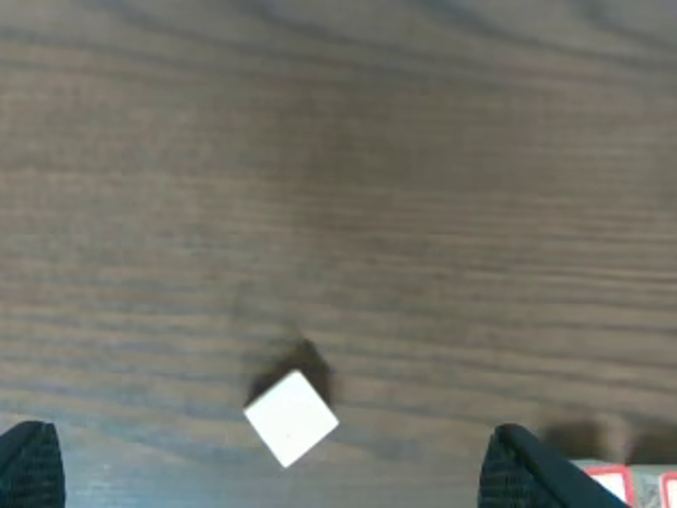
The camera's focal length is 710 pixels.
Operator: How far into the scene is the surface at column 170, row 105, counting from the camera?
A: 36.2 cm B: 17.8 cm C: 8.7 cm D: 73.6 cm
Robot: A: 36.2 cm
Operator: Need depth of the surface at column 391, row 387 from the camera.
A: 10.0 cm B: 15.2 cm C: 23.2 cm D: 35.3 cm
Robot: D: 35.3 cm
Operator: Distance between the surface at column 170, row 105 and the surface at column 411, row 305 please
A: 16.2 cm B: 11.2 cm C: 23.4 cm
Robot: A: 16.2 cm
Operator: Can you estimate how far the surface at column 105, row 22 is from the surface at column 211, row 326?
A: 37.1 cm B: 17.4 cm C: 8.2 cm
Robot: B: 17.4 cm
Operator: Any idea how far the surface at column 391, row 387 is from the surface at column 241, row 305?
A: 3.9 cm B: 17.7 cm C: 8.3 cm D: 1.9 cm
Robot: C: 8.3 cm
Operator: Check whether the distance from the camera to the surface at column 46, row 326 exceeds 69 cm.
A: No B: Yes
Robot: A: No
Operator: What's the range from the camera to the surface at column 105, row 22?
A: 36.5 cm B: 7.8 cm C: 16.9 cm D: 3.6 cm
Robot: A: 36.5 cm
